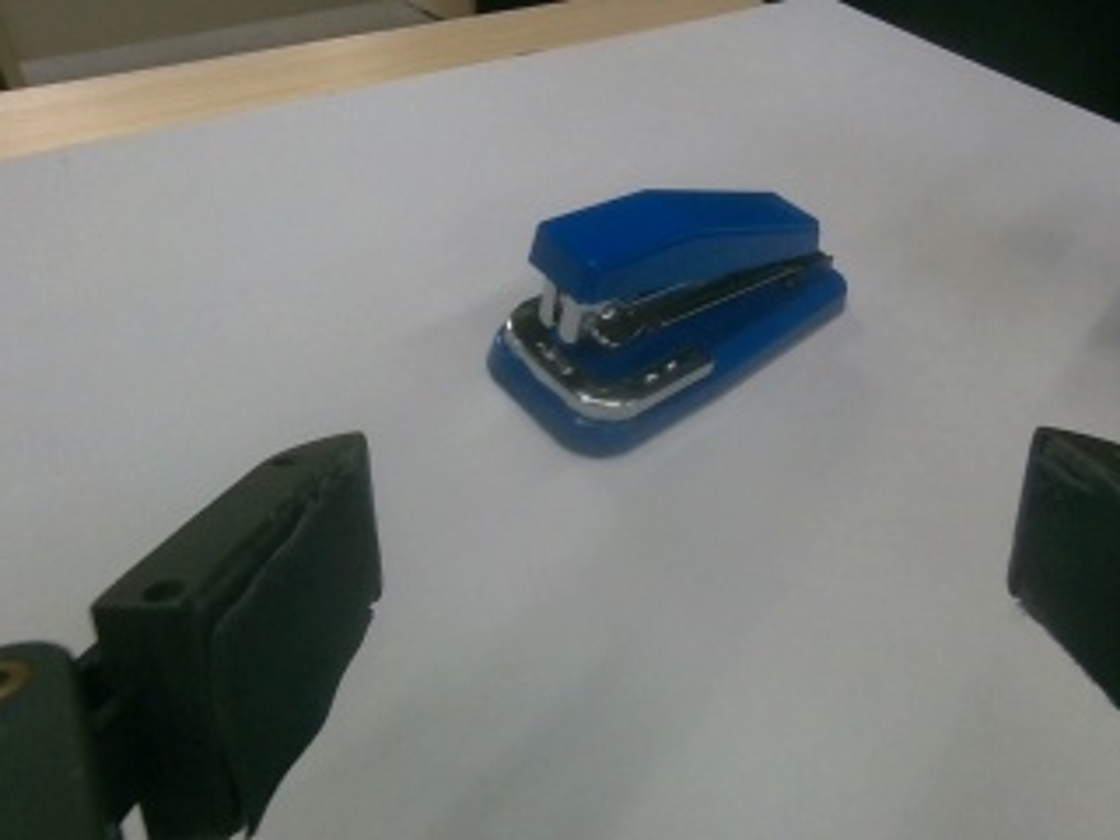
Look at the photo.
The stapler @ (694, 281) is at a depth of 232 mm.
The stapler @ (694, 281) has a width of 66 mm.
